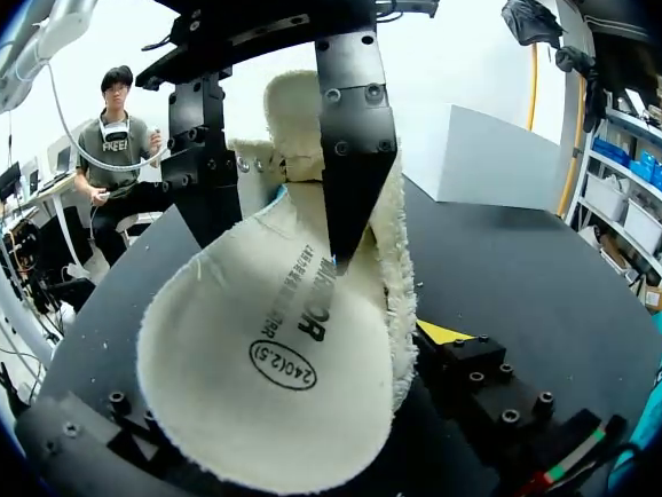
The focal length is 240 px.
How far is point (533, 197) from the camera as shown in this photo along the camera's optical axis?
32.4 centimetres

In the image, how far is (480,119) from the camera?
249mm

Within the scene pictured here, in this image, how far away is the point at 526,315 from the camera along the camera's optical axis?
13.8 cm

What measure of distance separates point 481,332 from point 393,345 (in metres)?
0.095

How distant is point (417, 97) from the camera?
1186 millimetres

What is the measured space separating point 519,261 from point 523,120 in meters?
1.832

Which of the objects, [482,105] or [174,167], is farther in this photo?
[482,105]

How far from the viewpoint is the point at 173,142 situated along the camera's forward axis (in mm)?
83

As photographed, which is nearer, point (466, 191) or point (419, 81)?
point (466, 191)

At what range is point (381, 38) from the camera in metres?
0.977

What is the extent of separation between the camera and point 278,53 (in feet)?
3.365

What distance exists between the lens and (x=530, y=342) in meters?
0.117

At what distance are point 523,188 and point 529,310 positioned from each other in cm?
29.1

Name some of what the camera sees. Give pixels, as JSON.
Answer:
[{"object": "insole", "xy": [277, 359]}]

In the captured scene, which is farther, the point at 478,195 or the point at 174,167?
the point at 478,195

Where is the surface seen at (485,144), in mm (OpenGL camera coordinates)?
(220, 146, -270)

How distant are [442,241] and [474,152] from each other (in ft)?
0.535

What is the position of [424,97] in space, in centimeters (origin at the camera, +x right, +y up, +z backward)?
(56.6, 91.3, -118.2)
